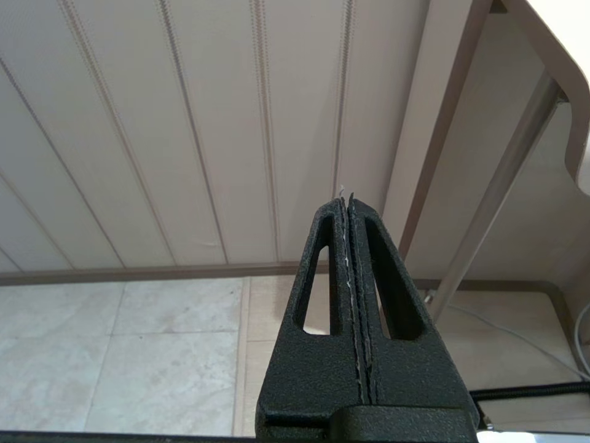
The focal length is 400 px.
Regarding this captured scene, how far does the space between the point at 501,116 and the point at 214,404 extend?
76.5cm

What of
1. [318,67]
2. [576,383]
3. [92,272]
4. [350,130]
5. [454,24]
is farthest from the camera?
[92,272]

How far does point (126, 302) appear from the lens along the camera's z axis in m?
1.009

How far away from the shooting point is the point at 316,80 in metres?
0.640

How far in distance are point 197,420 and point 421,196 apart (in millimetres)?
632

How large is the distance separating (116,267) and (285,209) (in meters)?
0.481

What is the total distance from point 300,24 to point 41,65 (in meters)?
0.399

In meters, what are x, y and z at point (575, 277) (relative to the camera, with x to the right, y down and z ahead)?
(0.677, 0.135, 0.937)

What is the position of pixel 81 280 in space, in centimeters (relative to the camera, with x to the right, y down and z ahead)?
(-55.3, 15.3, 104.9)

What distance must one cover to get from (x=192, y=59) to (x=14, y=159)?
418 millimetres

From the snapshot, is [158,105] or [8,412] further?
[8,412]

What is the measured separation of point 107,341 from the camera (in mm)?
949

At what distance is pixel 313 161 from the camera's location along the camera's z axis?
0.767 m

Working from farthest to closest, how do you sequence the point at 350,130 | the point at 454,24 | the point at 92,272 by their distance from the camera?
the point at 92,272 > the point at 350,130 > the point at 454,24

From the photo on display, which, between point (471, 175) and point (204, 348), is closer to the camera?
point (471, 175)

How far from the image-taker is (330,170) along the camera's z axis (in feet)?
2.569

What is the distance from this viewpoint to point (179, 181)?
80.4 centimetres

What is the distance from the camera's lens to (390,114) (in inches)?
26.97

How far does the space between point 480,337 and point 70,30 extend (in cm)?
98.2

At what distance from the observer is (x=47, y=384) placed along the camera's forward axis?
0.897 metres

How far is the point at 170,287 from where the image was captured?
3.368 feet

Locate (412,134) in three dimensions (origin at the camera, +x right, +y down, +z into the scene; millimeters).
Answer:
(181, -134, 621)
